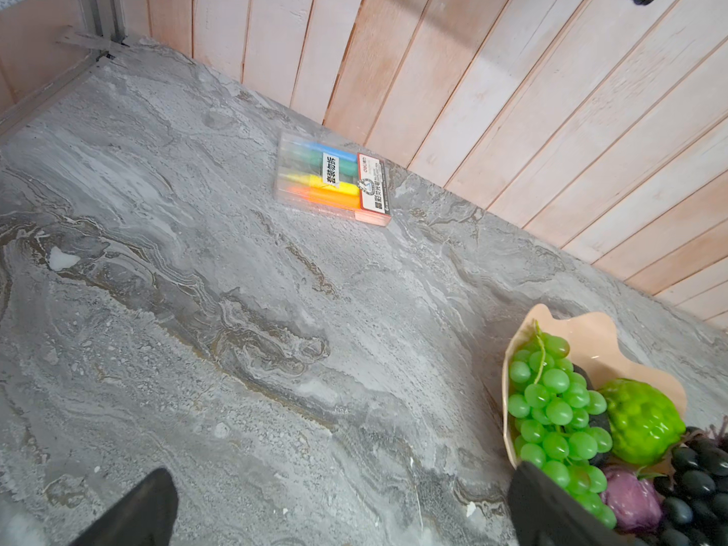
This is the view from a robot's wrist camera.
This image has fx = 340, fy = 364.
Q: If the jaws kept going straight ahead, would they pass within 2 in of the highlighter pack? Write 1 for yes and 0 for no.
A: 1
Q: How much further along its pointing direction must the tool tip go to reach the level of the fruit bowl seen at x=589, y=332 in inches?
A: Approx. 9.2 in.
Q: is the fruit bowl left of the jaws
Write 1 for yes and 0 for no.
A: 0
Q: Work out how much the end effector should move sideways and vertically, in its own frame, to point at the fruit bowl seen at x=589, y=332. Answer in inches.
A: 10.1 in right, 4.3 in down.
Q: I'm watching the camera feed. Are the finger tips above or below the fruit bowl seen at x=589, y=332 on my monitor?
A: Below.
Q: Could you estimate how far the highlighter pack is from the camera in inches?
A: Approx. 15.2 in.
